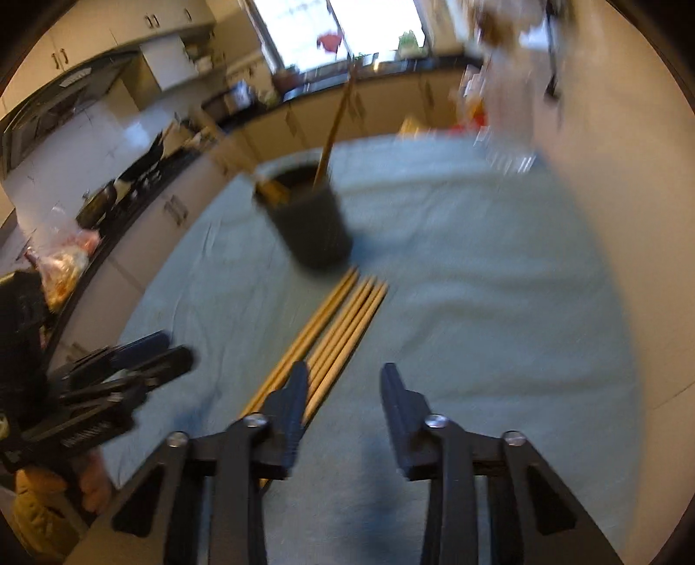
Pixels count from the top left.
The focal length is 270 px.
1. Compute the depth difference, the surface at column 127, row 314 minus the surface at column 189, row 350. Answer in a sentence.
The extra depth of the surface at column 127, row 314 over the surface at column 189, row 350 is 64.2 centimetres.
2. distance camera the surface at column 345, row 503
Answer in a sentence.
The surface at column 345, row 503 appears at a camera distance of 14.3 centimetres.
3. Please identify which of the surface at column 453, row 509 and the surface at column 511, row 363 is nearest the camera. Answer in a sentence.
Of the surface at column 453, row 509 and the surface at column 511, row 363, the lower depth value goes to the surface at column 453, row 509.
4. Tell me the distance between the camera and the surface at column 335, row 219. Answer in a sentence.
The distance from the camera to the surface at column 335, row 219 comes out to 25.1 centimetres.
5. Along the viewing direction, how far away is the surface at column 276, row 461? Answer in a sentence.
The scene depth at the surface at column 276, row 461 is 6.5 centimetres.
